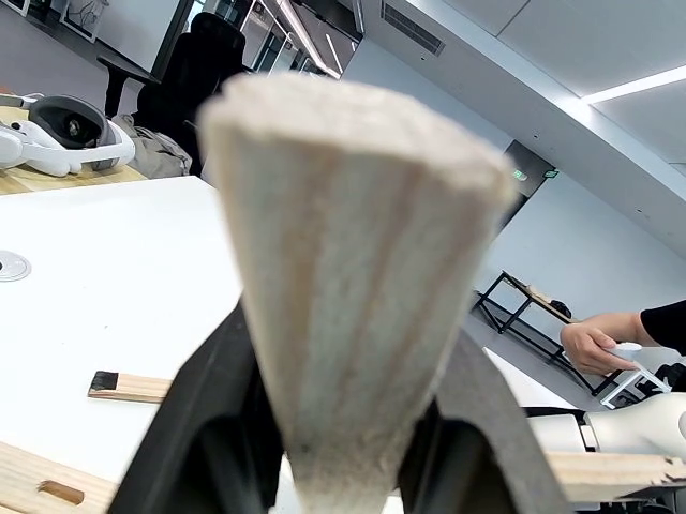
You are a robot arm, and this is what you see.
Input: Depth of the spot at pixel (179, 189) from the viewer in mm?
Output: Roughly 821 millimetres
Input: Depth of the leg at pixel (354, 268) from the viewer in mm?
Output: Roughly 46 millimetres
Input: Depth of the spot at pixel (70, 423) from the viewer in mm?
Output: Roughly 285 millimetres
Input: Depth of the spot at pixel (3, 488) from the viewer in mm?
Output: Roughly 207 millimetres
Input: Depth of the spot at pixel (49, 373) from the viewer in mm?
Output: Roughly 309 millimetres
Input: Depth of the spot at pixel (106, 297) from the viewer in mm?
Output: Roughly 421 millimetres
Input: what is distance between the spot at pixel (91, 150) and the leg at pixel (354, 268)
(in mm)
Output: Roughly 735 millimetres
Input: Tell me the distance between the camera and the spot at pixel (91, 150). (in mm)
Output: Roughly 588 millimetres
